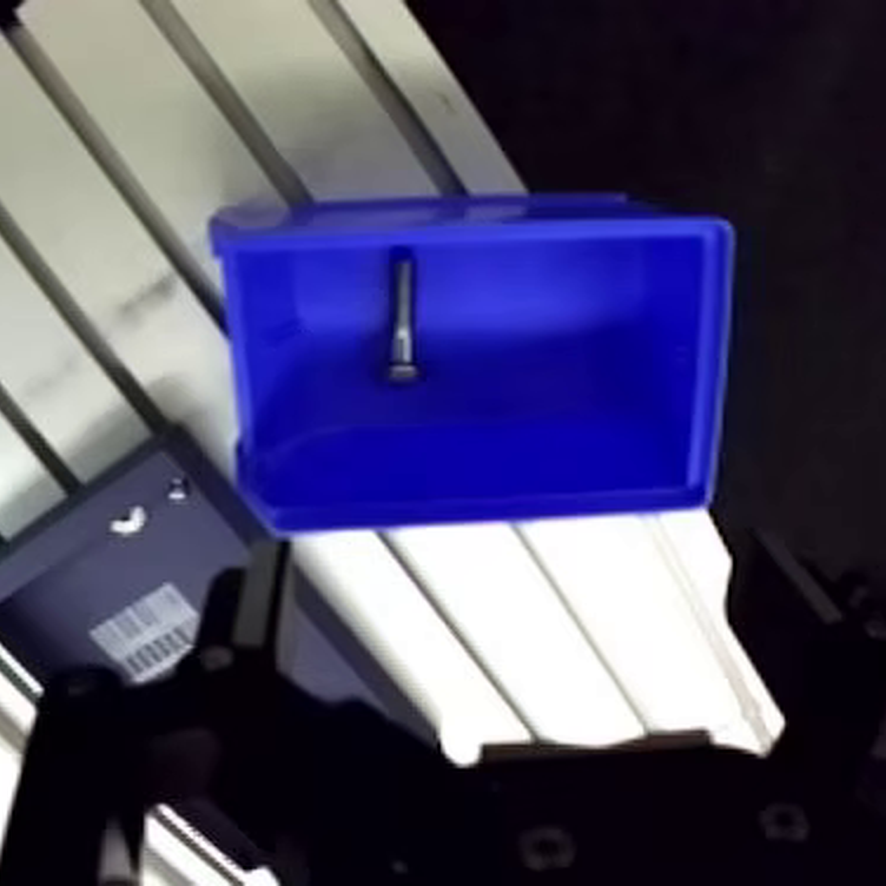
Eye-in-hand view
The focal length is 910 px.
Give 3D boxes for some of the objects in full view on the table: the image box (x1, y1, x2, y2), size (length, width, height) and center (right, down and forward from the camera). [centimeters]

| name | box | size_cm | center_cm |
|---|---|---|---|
| blue plastic bin | [212, 196, 733, 533] | [16.4, 10.9, 7.8] | [0.8, -3.4, 31.8] |

